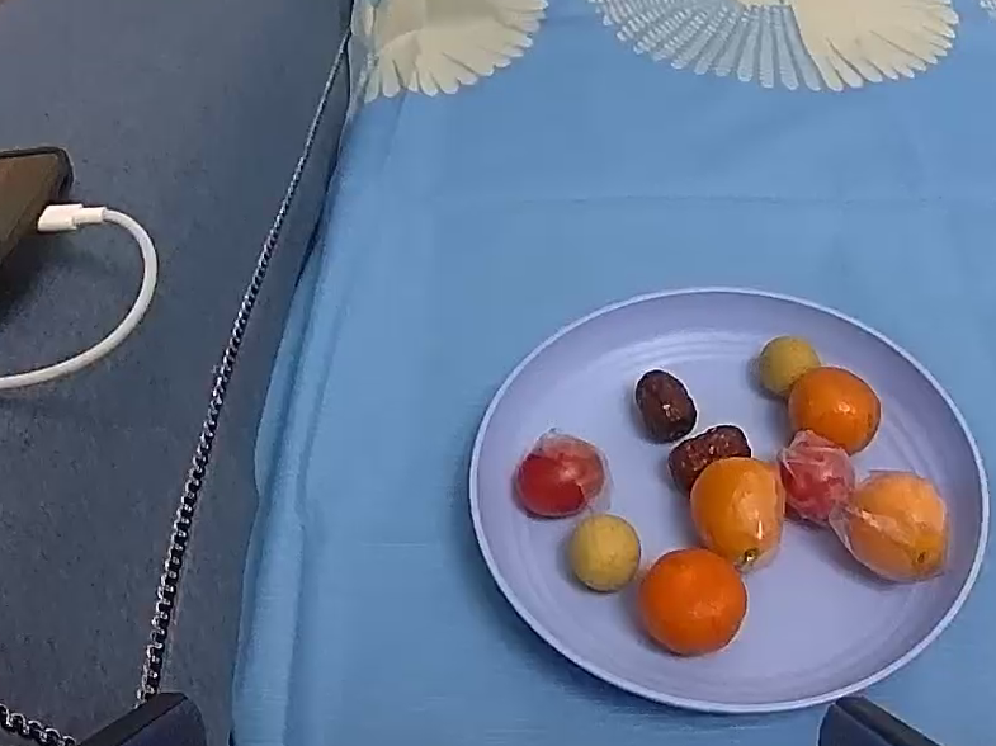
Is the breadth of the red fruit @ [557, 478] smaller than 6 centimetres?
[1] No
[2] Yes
[2]
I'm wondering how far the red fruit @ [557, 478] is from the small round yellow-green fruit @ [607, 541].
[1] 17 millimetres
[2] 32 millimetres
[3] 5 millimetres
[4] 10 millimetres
[2]
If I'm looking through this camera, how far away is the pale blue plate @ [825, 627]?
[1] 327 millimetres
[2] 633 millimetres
[1]
